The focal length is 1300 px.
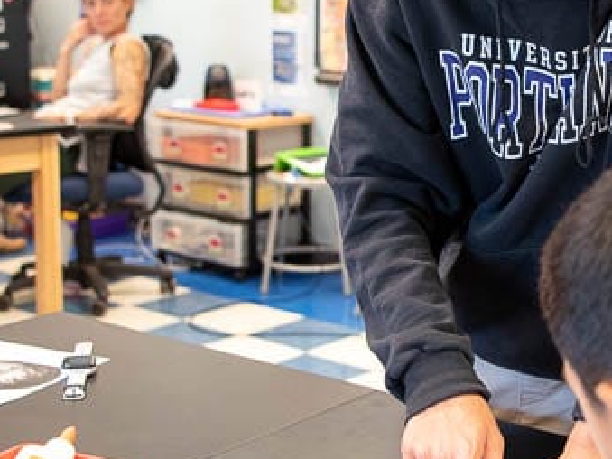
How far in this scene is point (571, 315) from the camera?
0.86 metres

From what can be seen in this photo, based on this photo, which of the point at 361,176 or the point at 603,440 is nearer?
the point at 603,440

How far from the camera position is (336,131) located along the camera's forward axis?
1.53 metres

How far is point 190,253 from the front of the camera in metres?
5.33

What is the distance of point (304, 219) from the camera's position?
5.47 m

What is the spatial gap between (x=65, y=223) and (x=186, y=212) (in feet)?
1.57

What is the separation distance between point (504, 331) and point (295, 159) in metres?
3.42

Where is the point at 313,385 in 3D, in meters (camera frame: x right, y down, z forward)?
(0.01, 0.19, 1.63)

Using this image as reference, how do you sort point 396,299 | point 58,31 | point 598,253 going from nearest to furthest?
point 598,253 < point 396,299 < point 58,31

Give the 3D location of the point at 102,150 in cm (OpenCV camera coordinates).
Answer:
(-72, -28, 474)

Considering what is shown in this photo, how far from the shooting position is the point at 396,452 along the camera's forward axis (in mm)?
1402

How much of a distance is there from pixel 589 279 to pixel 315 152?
418 centimetres

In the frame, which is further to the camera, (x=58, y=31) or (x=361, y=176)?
(x=58, y=31)

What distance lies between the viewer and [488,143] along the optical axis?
1.46 m

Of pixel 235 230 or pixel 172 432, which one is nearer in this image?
pixel 172 432

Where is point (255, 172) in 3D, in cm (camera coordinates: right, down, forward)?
(-20, -23, 517)

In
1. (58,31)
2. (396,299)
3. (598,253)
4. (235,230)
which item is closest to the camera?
(598,253)

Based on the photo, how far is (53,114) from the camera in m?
4.81

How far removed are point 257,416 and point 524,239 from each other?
0.37 meters

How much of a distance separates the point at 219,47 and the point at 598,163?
4476 mm

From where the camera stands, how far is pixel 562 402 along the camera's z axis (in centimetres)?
150

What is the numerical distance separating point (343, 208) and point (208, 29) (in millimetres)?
4401

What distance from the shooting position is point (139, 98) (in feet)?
16.1
